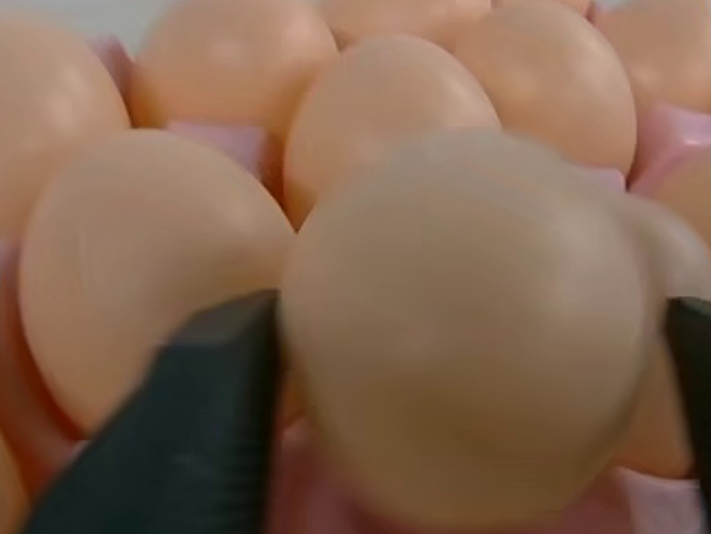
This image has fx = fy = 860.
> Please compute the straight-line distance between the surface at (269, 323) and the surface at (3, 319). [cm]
approximately 4.5 centimetres
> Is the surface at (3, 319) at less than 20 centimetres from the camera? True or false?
true
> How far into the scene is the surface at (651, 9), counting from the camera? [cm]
approximately 20.6 centimetres
